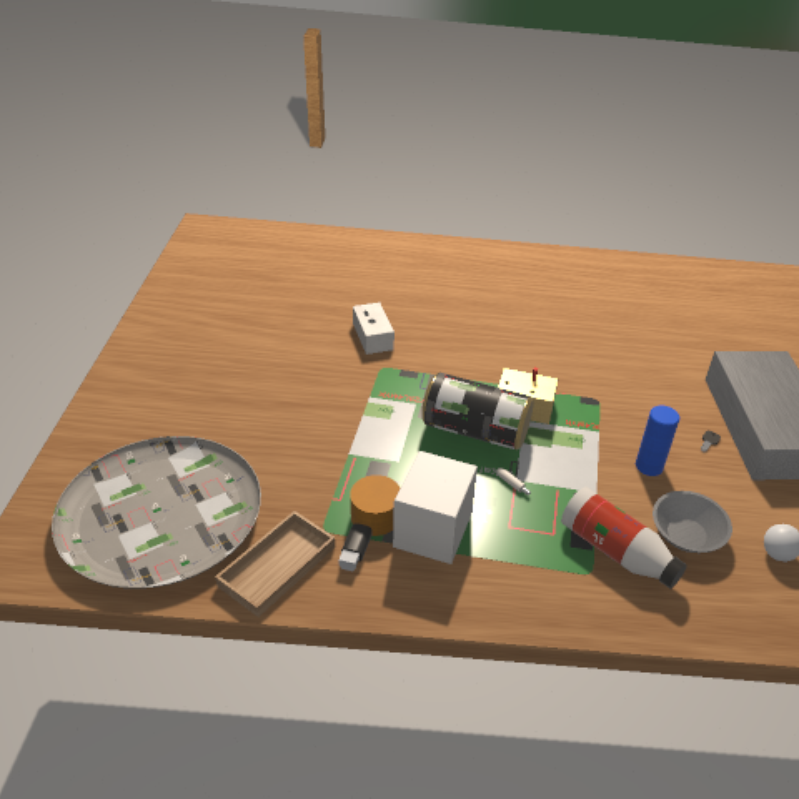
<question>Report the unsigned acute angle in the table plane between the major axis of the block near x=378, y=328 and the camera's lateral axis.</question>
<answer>Approx. 73°.</answer>
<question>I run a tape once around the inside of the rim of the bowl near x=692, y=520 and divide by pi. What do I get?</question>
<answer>Approx. 7.8cm.</answer>
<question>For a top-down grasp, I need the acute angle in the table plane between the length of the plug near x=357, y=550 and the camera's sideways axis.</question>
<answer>Approx. 74°.</answer>
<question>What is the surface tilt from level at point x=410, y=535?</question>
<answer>Approx. 90°.</answer>
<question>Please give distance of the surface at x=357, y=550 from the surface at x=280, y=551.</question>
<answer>Approx. 8.2cm.</answer>
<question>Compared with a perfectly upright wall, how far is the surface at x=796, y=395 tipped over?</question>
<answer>Approx. 90°.</answer>
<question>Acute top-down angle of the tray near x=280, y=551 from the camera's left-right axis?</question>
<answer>Approx. 51°.</answer>
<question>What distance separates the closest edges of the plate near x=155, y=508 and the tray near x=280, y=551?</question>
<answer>Approx. 0.9cm.</answer>
